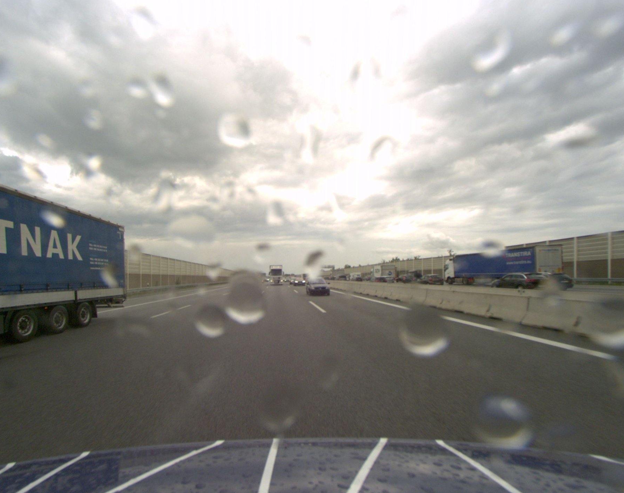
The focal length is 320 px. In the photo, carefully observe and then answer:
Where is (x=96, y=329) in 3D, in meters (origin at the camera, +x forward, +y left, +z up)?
(10.27, 7.72, -2.92)

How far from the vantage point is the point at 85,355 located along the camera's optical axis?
255 inches

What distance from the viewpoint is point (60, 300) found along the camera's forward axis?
8899 millimetres

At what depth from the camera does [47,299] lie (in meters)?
8.24

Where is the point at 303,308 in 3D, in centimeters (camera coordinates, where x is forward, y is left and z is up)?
(1627, 57, -323)

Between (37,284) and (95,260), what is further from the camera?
(95,260)

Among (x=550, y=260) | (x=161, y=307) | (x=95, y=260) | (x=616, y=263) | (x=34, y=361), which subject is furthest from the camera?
(x=616, y=263)

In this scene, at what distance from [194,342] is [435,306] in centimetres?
1055

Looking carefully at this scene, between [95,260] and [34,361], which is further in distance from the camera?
[95,260]

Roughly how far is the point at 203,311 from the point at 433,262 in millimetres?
77126

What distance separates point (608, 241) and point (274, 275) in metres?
46.9

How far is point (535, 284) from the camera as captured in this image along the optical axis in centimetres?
2303

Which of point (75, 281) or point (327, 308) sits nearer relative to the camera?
point (75, 281)

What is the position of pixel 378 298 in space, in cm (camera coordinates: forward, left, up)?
(2132, -423, -350)

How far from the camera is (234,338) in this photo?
26.9 ft

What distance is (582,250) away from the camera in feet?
142

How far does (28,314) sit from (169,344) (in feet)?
13.2

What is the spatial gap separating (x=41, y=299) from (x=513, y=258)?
129 ft

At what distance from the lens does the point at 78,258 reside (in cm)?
988

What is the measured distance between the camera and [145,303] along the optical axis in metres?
21.3

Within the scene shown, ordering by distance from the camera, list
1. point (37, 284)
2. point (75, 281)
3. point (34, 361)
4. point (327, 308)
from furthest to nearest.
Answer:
1. point (327, 308)
2. point (75, 281)
3. point (37, 284)
4. point (34, 361)

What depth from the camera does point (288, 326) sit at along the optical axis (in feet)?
34.2

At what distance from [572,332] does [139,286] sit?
45139 mm
